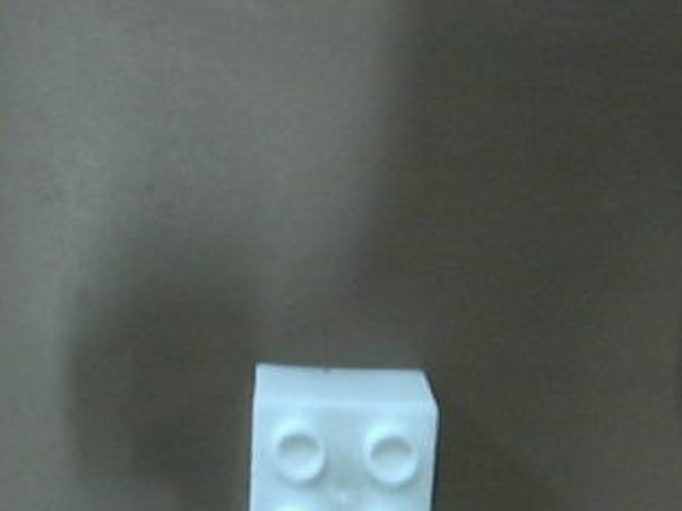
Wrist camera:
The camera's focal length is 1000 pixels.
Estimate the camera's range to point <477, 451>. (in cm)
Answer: 19.5
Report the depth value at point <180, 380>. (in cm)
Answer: 19.0
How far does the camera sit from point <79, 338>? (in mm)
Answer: 187
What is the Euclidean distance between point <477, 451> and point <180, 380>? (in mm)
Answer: 59
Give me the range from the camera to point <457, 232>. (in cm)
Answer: 18.7
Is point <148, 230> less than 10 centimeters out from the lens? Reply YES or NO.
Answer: NO
